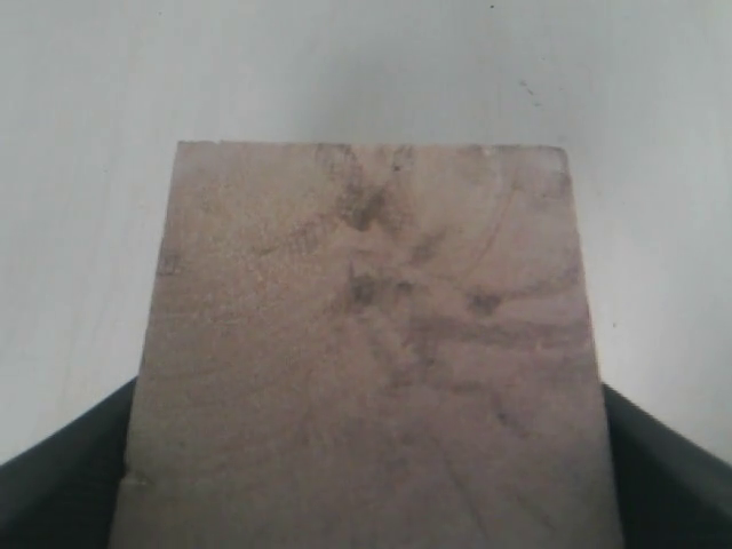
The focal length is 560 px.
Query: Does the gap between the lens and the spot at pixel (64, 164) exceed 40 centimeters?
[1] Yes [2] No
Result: 2
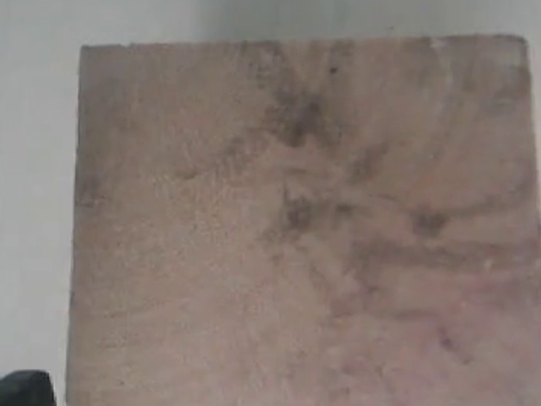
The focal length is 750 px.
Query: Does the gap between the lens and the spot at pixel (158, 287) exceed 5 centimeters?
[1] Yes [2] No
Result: 1
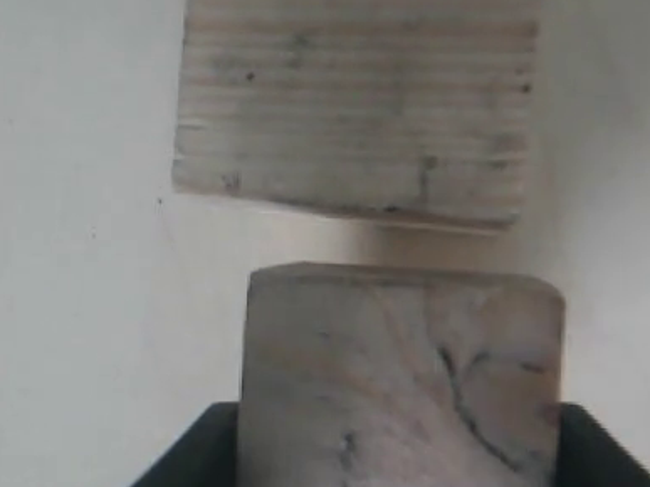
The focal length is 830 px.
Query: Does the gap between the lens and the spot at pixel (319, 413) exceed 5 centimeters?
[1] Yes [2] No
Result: 1
